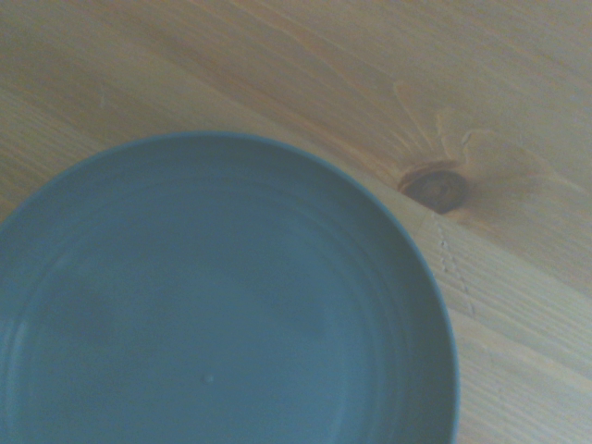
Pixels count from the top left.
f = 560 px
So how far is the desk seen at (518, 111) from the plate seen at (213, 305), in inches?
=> Approx. 6.4 inches
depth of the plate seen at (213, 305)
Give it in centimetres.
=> Approx. 23.5 centimetres
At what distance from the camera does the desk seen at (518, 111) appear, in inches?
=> Approx. 10.2 inches
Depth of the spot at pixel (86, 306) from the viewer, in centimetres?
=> Approx. 22.9 centimetres
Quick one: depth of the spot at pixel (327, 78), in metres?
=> Approx. 0.257 metres
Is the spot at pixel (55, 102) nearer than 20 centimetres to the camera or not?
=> Nope
